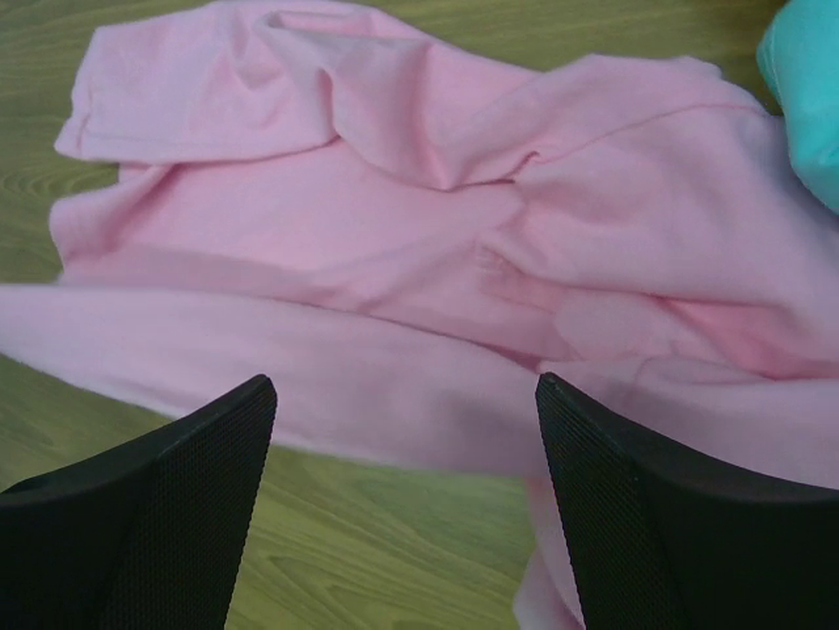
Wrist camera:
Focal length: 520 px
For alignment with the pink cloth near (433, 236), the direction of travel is right.
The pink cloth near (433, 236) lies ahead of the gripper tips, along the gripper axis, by 0.12 m.
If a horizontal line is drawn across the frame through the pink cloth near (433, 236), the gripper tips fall below it.
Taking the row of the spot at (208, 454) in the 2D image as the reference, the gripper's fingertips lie above it.
